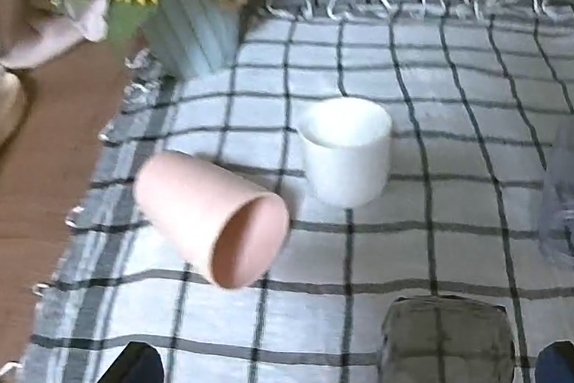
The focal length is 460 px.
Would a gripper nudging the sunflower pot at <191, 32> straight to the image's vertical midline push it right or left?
right
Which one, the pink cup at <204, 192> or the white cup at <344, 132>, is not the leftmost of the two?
the white cup
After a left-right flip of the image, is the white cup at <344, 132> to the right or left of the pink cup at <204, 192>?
left
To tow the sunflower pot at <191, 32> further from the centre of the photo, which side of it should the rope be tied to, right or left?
left
